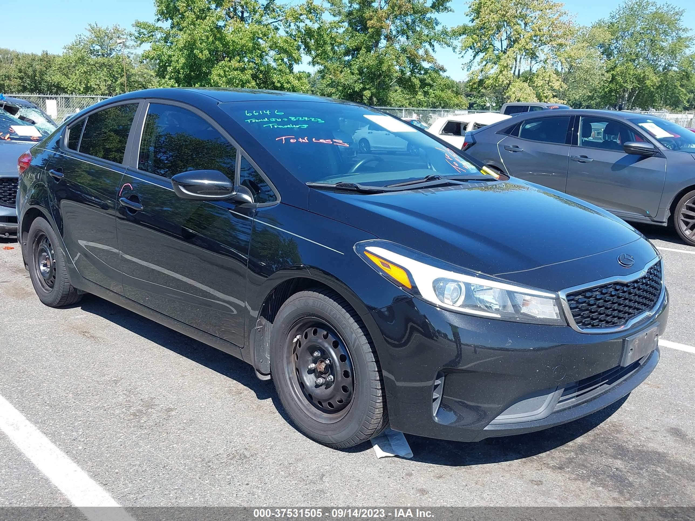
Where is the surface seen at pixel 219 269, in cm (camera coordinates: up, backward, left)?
(-5, -340, 67)

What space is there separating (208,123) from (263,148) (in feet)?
1.61

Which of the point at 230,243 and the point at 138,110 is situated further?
the point at 138,110

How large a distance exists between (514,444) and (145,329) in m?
2.85

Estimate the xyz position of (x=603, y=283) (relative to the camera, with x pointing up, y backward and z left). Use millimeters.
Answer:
(-98, -2789, -1101)

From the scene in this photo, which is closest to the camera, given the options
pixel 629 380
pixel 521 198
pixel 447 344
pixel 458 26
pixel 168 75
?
pixel 447 344

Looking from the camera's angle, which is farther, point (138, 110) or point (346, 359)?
point (138, 110)

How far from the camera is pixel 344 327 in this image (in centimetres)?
280

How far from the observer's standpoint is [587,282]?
2.74 m

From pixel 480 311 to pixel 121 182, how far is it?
2.55 m

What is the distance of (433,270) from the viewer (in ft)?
8.73

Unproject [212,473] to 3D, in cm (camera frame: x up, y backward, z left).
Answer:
(-94, -287, 60)

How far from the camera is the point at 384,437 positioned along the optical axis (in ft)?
10.5

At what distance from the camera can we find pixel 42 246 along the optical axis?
5.08 metres

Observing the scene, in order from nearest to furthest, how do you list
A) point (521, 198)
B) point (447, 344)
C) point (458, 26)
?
point (447, 344) → point (521, 198) → point (458, 26)

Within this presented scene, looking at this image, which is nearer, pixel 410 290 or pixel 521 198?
pixel 410 290

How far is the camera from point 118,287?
4.21 m

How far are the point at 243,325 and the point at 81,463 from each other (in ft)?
3.20

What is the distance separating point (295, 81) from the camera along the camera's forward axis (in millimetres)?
32156

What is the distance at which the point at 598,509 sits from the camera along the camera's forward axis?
2619 millimetres

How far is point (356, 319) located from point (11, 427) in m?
1.90

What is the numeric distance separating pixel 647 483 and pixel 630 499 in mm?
182

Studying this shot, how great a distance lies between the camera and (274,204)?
10.5ft
